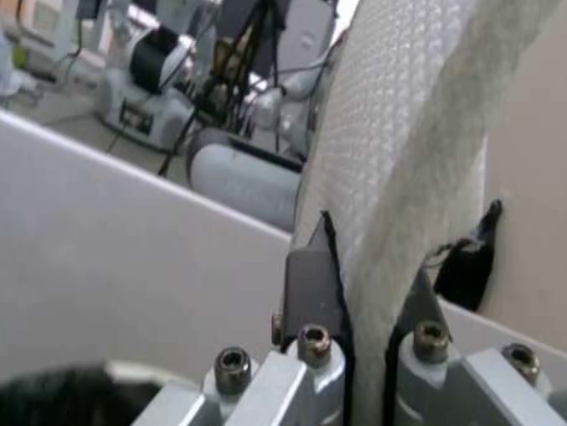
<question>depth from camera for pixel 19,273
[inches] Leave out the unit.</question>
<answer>26</answer>
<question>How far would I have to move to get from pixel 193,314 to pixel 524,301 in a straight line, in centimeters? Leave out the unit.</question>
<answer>121</answer>
